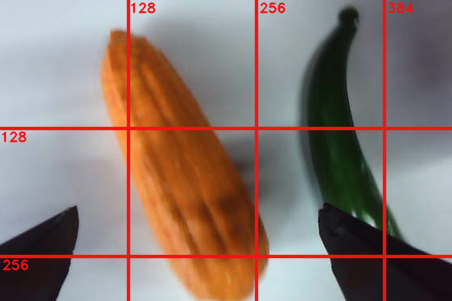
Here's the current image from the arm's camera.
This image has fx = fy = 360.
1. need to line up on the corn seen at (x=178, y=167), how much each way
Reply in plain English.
0.009 m to the left and 0.011 m up should do it.
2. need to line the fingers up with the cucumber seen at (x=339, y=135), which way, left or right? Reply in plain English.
Right.
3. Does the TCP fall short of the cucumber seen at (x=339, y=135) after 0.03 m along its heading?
Yes
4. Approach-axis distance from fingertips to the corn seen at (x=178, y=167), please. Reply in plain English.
0.020 m more.
